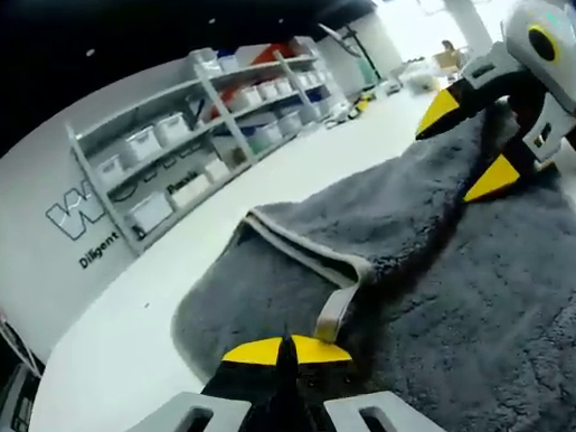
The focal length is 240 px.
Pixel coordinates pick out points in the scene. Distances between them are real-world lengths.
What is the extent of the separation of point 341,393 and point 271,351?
3.5 cm

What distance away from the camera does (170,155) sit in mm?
2525

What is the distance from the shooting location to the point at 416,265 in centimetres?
11.0

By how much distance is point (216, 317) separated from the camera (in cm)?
17.6

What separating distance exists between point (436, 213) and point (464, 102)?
96 millimetres

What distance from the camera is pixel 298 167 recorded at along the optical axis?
0.605 meters

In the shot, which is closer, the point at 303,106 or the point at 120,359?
the point at 120,359

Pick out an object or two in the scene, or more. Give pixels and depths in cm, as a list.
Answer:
- grey towel (459, 300): 8.4 cm
- pale hem strip (334, 310): 8.9 cm
- white desk (121, 356): 21.2 cm

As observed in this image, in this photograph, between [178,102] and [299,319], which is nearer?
[299,319]

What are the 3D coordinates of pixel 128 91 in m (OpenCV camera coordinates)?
(-1.997, -1.621, 2.175)

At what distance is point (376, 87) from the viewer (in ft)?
3.966

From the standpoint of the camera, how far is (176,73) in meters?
2.647

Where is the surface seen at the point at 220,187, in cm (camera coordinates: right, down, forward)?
(-76.4, -33.2, 261.9)

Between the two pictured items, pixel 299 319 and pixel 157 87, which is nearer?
pixel 299 319

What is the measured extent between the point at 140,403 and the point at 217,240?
1.009ft

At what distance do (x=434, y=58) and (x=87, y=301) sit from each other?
5391mm

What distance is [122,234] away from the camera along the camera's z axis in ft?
6.821

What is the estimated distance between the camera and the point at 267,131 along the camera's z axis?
2.903 m
